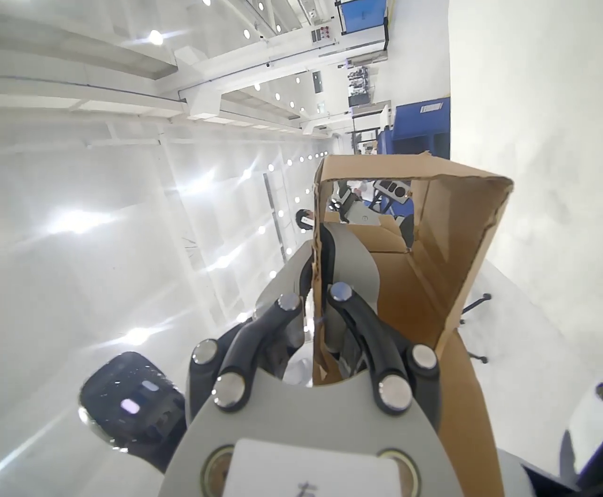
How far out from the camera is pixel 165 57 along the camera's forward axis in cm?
330.9

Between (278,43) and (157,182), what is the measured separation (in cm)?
352.3

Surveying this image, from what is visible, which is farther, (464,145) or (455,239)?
(464,145)

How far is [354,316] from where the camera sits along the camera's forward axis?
77 millimetres

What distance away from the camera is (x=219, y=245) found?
4338mm

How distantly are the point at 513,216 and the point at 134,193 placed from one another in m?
4.019

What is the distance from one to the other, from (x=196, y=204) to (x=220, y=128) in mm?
1866

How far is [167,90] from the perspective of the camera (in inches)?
142.58

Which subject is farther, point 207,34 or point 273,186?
point 273,186

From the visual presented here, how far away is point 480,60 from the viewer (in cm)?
43.7

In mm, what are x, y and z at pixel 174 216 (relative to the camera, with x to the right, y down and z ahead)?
(-2212, -286, 3605)

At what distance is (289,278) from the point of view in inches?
3.88

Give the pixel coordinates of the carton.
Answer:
[424, 263]

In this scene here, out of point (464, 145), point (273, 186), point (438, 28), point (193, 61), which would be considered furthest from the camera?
point (273, 186)

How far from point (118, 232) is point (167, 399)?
333.8 cm

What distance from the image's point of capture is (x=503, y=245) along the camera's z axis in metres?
0.420

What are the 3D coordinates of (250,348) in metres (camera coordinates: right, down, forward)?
(-0.018, 0.036, 0.069)

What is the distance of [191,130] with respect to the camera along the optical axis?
161.34 inches
